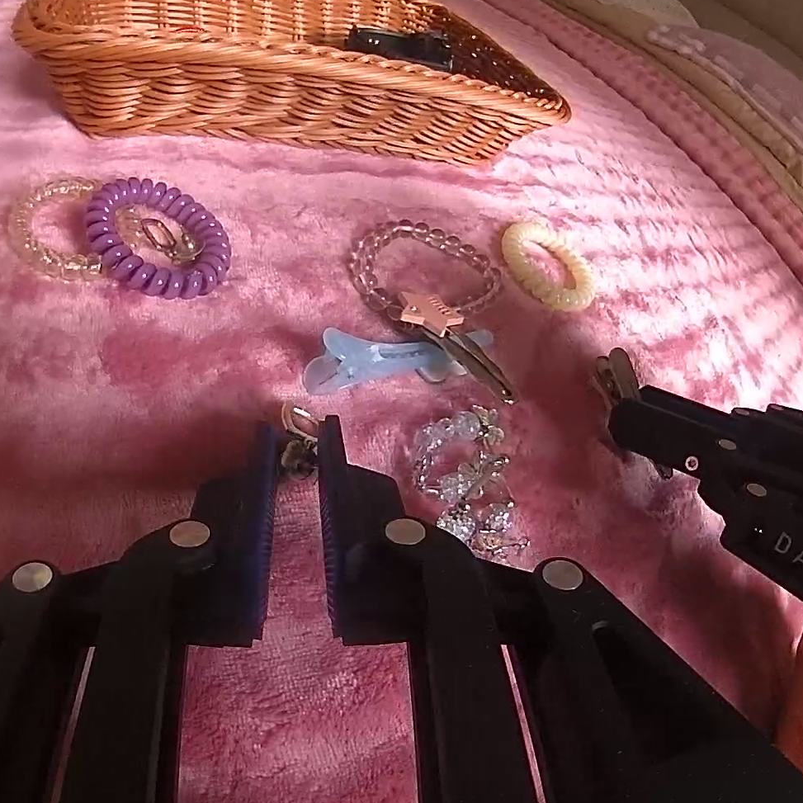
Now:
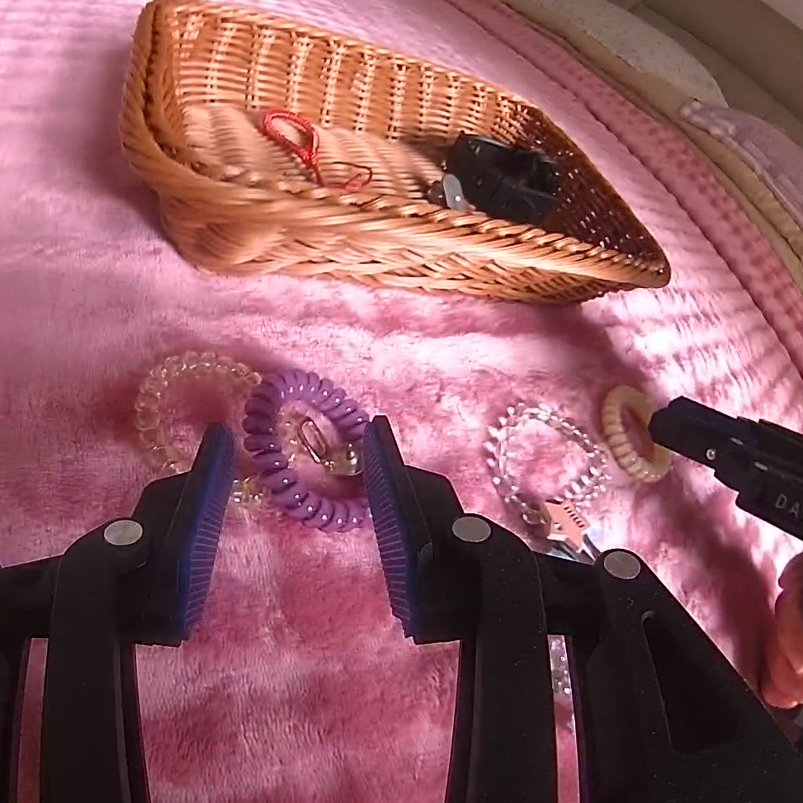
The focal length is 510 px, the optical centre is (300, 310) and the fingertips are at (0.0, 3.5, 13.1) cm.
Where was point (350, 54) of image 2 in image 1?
out of view
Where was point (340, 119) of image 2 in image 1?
[245, 32]
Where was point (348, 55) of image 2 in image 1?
out of view
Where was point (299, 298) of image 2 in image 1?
[175, 148]
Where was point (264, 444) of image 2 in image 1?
[99, 229]
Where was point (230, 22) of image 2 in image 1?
out of view
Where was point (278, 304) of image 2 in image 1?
[154, 153]
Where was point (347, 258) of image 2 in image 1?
[213, 108]
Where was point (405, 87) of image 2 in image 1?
[305, 1]
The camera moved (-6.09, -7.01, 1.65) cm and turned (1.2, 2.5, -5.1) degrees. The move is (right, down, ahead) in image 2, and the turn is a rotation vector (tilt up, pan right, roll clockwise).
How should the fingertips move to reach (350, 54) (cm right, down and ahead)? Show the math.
Same point in image 1: out of view, so can't triangulate
Depth ~ 28.9 cm
Right of the camera ~ 3.1 cm
Down from the camera ~ -16.0 cm
From the fingertips = (right, down, depth) - fingertips = (3.1, -16.0, 28.9) - (0.0, 3.5, 13.1) = (3.1, -19.5, 15.8) cm
Between the fingers? no
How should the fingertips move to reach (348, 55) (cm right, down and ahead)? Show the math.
Same point in image 1: out of view, so can't triangulate
Depth ~ 28.8 cm
Right of the camera ~ 3.0 cm
Down from the camera ~ -15.9 cm
From the fingertips = (right, down, depth) - fingertips = (3.0, -15.9, 28.8) - (0.0, 3.5, 13.1) = (3.0, -19.4, 15.7) cm
Between the fingers? no
